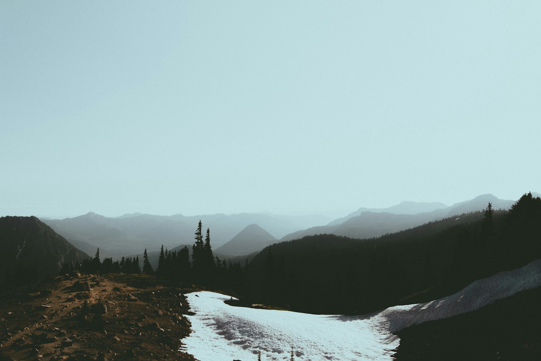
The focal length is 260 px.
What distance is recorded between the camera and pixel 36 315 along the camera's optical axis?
27516 mm

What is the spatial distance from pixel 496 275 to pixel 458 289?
6842 millimetres

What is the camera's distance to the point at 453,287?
4791 cm

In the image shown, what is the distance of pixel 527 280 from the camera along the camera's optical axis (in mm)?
33969

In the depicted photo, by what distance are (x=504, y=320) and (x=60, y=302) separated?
50275 millimetres

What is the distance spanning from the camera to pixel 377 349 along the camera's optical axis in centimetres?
2858

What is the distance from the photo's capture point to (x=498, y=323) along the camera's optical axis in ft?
89.4

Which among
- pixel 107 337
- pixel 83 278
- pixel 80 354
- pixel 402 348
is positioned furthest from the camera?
pixel 83 278

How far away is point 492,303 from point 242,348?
105ft

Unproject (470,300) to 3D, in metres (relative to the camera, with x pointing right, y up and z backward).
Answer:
(28.30, -16.91, -37.41)

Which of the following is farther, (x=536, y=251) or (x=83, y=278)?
(x=83, y=278)

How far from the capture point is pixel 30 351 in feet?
61.3

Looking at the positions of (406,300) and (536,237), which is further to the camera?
(406,300)

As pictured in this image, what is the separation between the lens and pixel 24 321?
25281 millimetres

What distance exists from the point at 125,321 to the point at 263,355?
14810 mm

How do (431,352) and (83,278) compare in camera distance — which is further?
(83,278)

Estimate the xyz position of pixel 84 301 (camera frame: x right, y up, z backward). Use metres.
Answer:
(-22.56, -14.63, -32.09)

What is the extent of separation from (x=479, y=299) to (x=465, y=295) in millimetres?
3064

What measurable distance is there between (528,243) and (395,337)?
88.0 feet

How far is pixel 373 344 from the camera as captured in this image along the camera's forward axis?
1206 inches

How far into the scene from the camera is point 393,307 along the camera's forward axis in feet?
152

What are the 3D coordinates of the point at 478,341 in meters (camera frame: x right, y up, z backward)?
(19.42, -15.01, -24.75)

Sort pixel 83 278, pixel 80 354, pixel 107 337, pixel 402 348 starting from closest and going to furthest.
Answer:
pixel 80 354
pixel 107 337
pixel 402 348
pixel 83 278
